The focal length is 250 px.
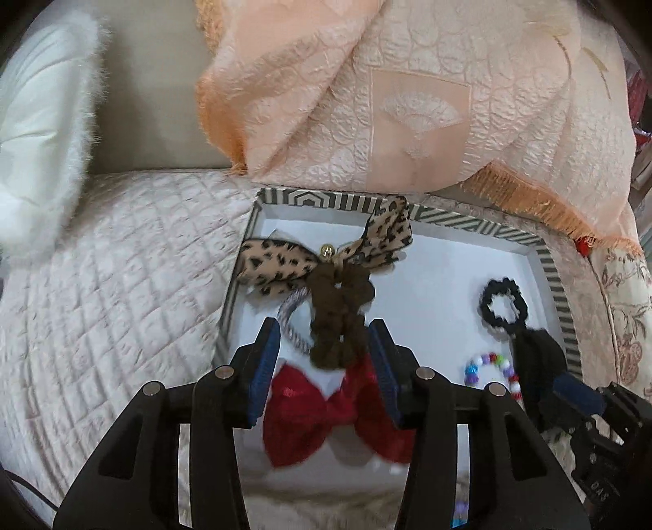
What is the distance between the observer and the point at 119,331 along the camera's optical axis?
164 mm

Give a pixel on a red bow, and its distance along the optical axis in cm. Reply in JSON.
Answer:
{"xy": [326, 412], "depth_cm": 13.4}

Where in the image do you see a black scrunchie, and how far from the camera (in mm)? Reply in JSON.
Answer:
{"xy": [503, 304], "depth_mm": 206}

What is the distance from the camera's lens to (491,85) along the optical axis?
0.15 meters

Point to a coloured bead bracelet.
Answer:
(495,367)

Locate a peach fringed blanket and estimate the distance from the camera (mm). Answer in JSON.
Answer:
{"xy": [408, 102], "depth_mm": 193}

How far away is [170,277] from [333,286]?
0.482 feet

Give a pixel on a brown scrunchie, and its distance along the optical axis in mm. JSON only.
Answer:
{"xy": [326, 269], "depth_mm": 177}

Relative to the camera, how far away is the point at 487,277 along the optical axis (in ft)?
0.73

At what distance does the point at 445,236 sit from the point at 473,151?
0.10 meters

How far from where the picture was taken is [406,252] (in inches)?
8.93

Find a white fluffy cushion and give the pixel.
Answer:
(37,139)

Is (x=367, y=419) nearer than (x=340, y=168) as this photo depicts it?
Yes

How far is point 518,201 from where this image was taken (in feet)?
0.82

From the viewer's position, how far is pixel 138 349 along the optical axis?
0.16 metres

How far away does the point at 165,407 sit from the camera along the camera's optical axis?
60 millimetres

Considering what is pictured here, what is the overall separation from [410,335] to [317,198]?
139mm

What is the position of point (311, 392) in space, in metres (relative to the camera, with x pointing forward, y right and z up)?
(0.140, -0.007, -0.076)

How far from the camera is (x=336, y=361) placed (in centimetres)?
15.3

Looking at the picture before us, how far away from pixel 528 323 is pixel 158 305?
1.192 feet

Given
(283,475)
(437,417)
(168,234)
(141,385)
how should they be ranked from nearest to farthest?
(437,417)
(283,475)
(141,385)
(168,234)

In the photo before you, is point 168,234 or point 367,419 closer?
point 367,419

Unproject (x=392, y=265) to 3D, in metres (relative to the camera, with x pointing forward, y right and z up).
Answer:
(0.218, 0.062, 0.002)
